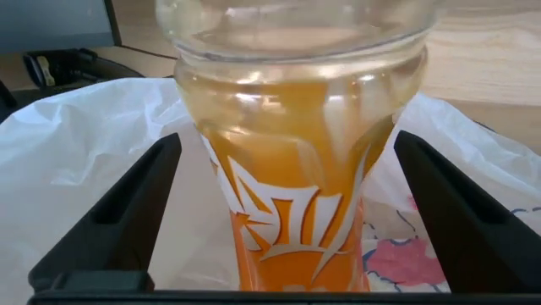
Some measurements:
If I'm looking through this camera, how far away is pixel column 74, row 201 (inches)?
Maybe 4.7 in.
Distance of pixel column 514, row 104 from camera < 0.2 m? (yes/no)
No.
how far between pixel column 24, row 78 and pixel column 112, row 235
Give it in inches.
That's roughly 24.3 in.
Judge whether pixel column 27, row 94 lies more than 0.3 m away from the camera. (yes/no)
Yes.
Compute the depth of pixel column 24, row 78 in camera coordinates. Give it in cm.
Depth: 50.2 cm.
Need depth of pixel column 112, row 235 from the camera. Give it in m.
Roughly 0.071 m.
